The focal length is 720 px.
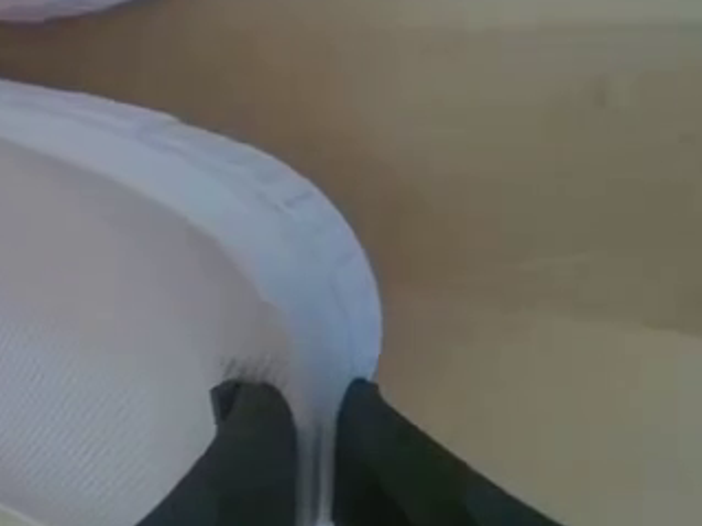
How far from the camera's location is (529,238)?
133mm

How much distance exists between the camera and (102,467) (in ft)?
0.422

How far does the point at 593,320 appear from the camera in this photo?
13.2 centimetres

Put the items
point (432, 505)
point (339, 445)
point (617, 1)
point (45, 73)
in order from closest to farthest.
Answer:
point (432, 505)
point (339, 445)
point (617, 1)
point (45, 73)

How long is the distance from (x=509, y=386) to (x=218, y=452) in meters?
0.079

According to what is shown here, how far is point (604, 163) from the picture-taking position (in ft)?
0.417

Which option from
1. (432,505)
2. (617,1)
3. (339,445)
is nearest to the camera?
(432,505)

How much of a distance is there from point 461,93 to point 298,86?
0.106ft

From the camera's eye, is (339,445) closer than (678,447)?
Yes

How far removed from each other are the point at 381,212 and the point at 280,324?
0.142 feet

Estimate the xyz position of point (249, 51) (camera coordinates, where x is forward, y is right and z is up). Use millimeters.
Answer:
(145, -21, 43)

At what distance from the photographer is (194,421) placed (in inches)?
4.76

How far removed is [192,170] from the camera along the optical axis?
0.356 ft

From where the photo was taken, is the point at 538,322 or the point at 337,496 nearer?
the point at 337,496

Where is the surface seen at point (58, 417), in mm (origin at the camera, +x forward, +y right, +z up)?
(129, -57, -30)

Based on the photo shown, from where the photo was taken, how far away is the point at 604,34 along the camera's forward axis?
0.123 m

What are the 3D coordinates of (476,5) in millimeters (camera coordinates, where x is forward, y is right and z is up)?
(129, 21, 45)

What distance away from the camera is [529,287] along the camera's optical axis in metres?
0.135

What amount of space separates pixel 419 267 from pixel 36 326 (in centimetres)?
7.4

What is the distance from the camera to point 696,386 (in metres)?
0.128

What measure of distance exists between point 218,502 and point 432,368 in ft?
0.282

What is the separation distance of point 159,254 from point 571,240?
72mm

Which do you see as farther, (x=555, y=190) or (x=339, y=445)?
(x=555, y=190)
